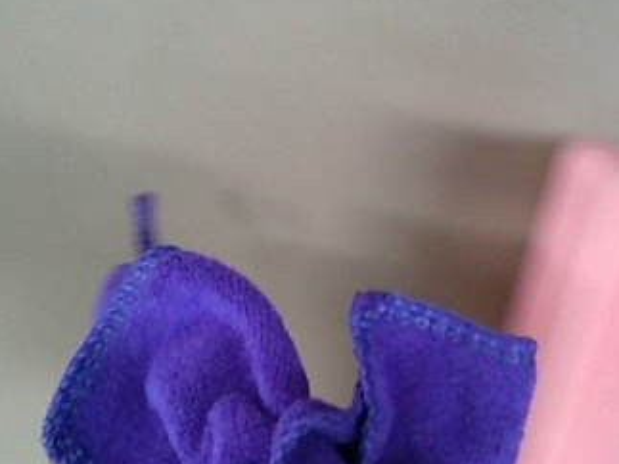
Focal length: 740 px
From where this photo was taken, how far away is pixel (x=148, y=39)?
It's 32.7 cm away.
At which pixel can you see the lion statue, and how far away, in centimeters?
I can't find the lion statue in this picture.
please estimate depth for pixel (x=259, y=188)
Its depth is about 34.6 cm.
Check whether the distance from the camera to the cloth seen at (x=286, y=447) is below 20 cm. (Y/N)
Y.
